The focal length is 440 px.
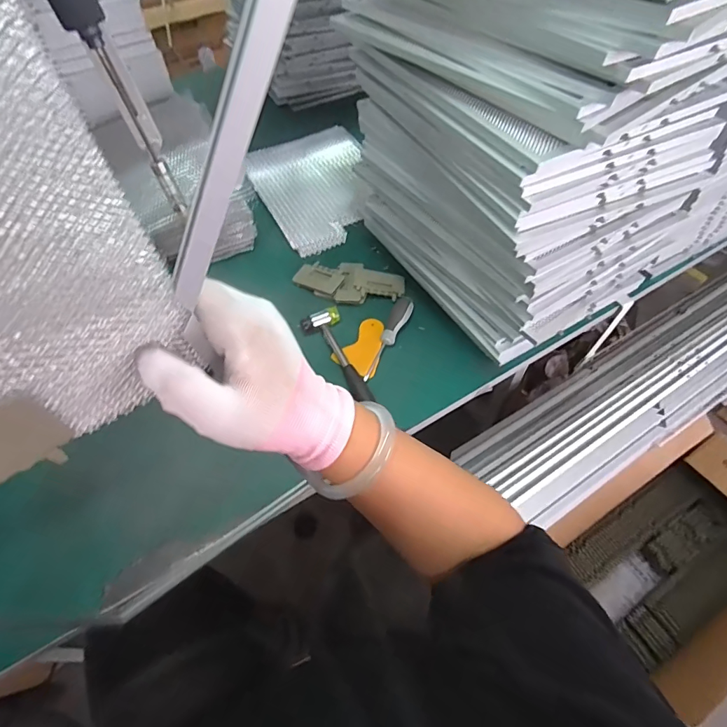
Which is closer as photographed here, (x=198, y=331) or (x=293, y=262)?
(x=198, y=331)

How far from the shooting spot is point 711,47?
1.151ft

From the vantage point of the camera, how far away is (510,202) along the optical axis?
41.0 cm

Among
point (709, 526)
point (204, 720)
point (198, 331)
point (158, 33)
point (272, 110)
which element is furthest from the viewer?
point (158, 33)

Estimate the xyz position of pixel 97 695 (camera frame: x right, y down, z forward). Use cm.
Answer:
(-34.2, 42.7, 56.2)

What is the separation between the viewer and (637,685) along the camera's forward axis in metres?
0.248

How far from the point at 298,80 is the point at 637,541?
126.6 cm

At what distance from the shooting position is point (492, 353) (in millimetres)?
577

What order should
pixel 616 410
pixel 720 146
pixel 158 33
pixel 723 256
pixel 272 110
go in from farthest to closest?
pixel 158 33 → pixel 723 256 → pixel 272 110 → pixel 616 410 → pixel 720 146

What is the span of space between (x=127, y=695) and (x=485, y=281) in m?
0.708

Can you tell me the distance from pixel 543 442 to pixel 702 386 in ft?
1.040

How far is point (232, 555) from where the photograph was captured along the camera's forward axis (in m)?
1.050

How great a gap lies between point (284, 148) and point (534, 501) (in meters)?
0.847

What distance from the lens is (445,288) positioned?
62.0 cm

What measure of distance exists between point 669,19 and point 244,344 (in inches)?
13.90

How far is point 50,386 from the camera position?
0.700 ft

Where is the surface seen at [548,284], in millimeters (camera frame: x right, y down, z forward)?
(204, -87, 483)

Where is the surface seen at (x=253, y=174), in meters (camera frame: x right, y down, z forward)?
(-0.224, -0.385, 0.889)

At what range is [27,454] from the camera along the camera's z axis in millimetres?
228

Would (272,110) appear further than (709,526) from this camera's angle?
Yes

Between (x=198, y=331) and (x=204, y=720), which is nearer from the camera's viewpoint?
(x=198, y=331)

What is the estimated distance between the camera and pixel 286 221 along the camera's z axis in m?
0.823

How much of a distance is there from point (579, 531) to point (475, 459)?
1.131 ft
